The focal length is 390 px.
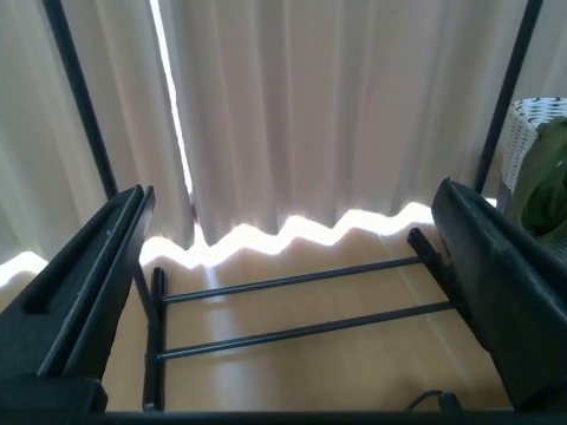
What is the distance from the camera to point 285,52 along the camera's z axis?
889 mm

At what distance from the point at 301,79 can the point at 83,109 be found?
0.525 m

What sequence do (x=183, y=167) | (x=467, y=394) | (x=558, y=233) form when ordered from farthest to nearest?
1. (x=183, y=167)
2. (x=467, y=394)
3. (x=558, y=233)

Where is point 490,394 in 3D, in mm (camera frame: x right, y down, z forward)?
(414, 366, 785)

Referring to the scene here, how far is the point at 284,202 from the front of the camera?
1.134 m

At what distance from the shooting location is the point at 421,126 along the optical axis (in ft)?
3.463

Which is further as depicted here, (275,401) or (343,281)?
(343,281)

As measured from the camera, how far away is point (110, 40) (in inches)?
32.22

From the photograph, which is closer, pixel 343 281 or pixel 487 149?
pixel 487 149

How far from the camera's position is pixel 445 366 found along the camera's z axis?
2.754 ft

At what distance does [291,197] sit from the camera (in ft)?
3.739

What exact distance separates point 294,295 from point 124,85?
666mm

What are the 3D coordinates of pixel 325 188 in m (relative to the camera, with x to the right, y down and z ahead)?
(0.119, -0.071, 1.111)

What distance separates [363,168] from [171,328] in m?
0.679

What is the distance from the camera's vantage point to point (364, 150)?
1.085m

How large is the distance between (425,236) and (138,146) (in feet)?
2.792

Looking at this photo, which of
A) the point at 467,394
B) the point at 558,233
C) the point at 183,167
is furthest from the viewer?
the point at 183,167

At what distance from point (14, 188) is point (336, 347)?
0.906 meters

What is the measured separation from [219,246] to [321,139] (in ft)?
1.429

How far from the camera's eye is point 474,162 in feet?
3.767

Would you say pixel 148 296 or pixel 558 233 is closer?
pixel 558 233

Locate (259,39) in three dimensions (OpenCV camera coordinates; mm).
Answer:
(-54, -384, 847)

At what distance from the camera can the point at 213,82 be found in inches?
35.43
